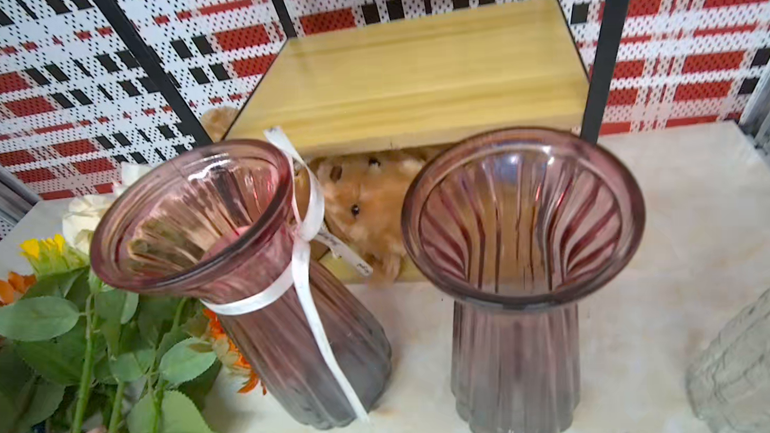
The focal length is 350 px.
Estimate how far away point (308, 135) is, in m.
0.277
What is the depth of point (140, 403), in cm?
31.7
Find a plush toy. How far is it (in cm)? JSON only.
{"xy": [367, 202], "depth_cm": 33.5}
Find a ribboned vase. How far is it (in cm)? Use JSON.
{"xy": [256, 285], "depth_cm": 18.5}
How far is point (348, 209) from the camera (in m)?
0.344
